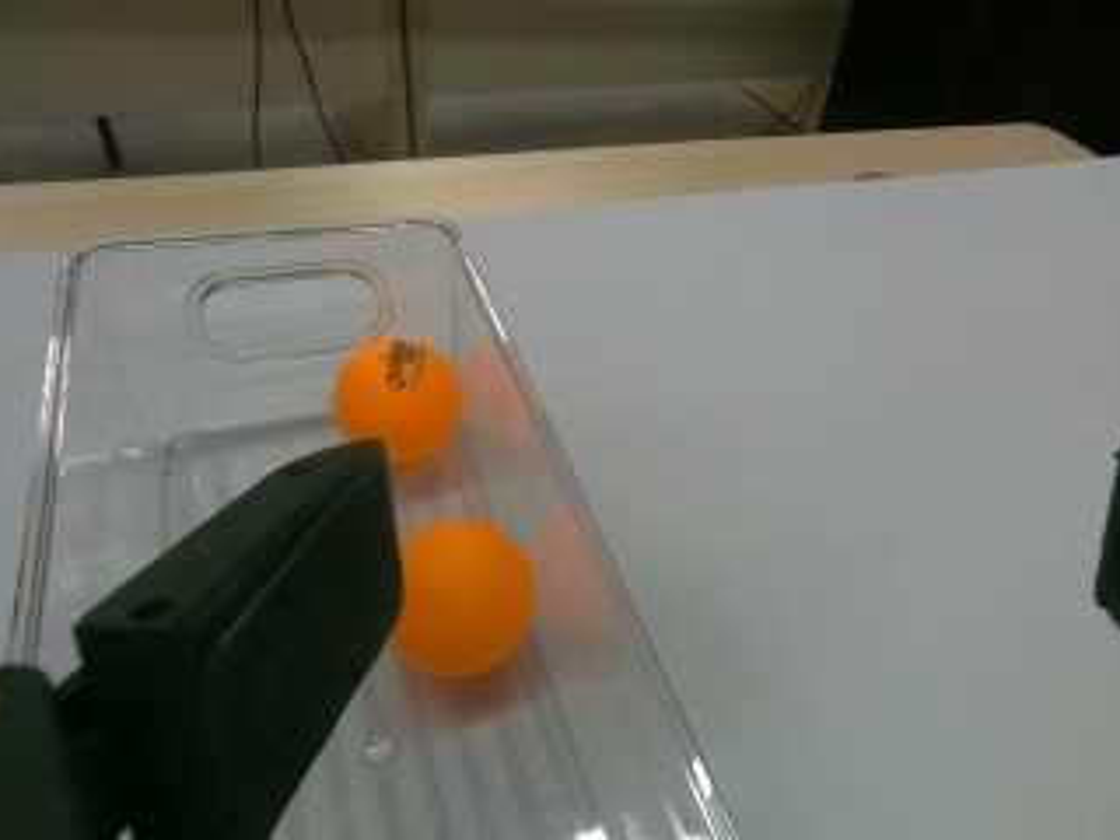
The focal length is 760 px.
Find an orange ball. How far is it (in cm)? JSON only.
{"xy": [397, 390], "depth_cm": 22.8}
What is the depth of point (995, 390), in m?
0.339
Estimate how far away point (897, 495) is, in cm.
28.2
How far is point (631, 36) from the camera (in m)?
1.514
